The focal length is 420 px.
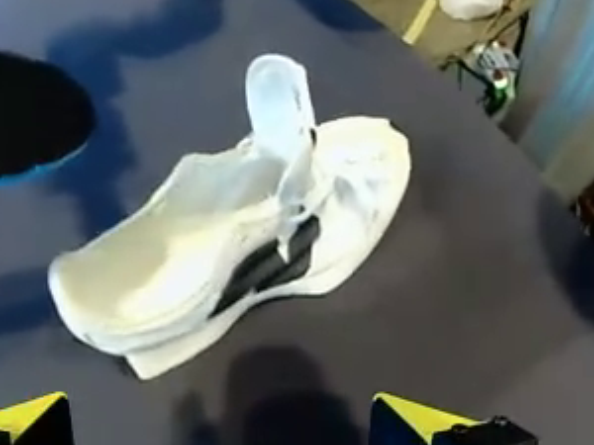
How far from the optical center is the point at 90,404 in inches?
10.92

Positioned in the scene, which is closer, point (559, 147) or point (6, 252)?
point (6, 252)

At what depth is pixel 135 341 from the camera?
0.793 ft

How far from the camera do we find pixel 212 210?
30.1 centimetres

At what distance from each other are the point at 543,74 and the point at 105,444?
80.1 centimetres

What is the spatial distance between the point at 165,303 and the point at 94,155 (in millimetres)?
226

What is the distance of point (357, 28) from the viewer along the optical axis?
1.577ft

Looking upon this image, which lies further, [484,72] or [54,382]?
[484,72]

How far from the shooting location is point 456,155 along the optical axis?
0.39 meters

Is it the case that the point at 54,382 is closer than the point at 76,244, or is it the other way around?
the point at 54,382

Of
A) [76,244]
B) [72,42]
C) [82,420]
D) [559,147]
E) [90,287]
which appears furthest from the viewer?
[559,147]

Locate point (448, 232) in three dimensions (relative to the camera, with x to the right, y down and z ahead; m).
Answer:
(0.134, 0.008, 0.353)

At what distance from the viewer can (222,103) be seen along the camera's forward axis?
1.374 ft

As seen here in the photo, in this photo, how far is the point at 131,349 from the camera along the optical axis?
250 mm

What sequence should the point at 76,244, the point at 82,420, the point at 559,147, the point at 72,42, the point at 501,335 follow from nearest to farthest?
the point at 82,420
the point at 501,335
the point at 76,244
the point at 72,42
the point at 559,147

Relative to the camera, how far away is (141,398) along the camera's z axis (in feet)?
0.93

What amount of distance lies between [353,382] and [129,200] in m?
0.25

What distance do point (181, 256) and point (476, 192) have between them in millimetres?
272

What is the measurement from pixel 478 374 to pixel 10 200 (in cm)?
47.1

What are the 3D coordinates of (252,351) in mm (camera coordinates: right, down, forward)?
(-32, 97, 305)

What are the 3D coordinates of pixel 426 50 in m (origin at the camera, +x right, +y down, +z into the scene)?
(0.555, -0.702, 1.574)

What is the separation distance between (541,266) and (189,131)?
0.36m

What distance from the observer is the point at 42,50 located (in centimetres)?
48.0
